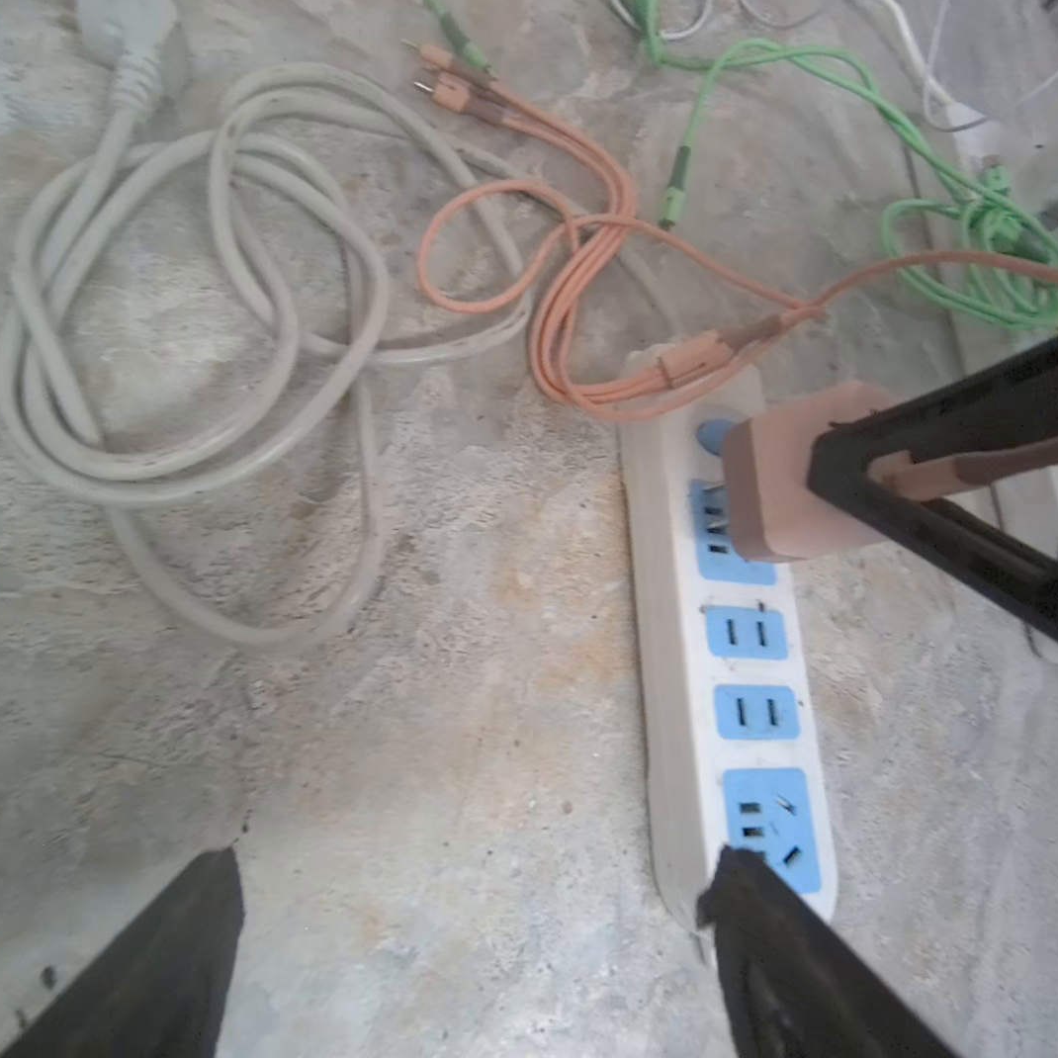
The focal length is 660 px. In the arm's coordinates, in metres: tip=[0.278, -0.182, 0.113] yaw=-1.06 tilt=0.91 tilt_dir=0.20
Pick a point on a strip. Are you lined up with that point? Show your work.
Strip: at (730, 652)
Going straight down, the gripper lands at: (348, 825)
Gap right in the image ≈ 0.114 m
Gap up in the image ≈ 0.045 m
Image right, in the arm's axes = (cos(yaw), sin(yaw)) = (cos(-1.06), sin(-1.06)) = (0.489, -0.872)
Image up, in the arm's axes = (-sin(yaw), cos(yaw)) = (0.872, 0.489)
Move = gap right × image right + gap up × image up = 0.114 × (0.489, -0.872) + 0.045 × (0.872, 0.489) = (0.095, -0.077) m
Target = tip + move = (0.278, -0.182) + (0.095, -0.077) = (0.373, -0.259) m
Distance to move = √(0.095² + (-0.077)²) = 0.122 m
Lined up (within 0.02 m)? 0.122 ≥ 0.02, so no
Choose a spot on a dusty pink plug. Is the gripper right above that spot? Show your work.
Dusty pink plug: at (783, 479)
Going straight down, the gripper lands at: (348, 825)
Gap right in the image ≈ 0.116 m
Gap up in the image ≈ 0.091 m
Image right, in the arm's axes = (cos(yaw), sin(yaw)) = (cos(-1.06), sin(-1.06)) = (0.489, -0.872)
Image up, in the arm's axes = (-sin(yaw), cos(yaw)) = (0.872, 0.489)
Move = gap right × image right + gap up × image up = 0.116 × (0.489, -0.872) + 0.091 × (0.872, 0.489) = (0.136, -0.057) m
Target = tip + move = (0.278, -0.182) + (0.136, -0.057) = (0.414, -0.239) m
Distance to move = √(0.136² + (-0.057)²) = 0.147 m
Lined up (within 0.02 m)? 0.147 ≥ 0.02, so no
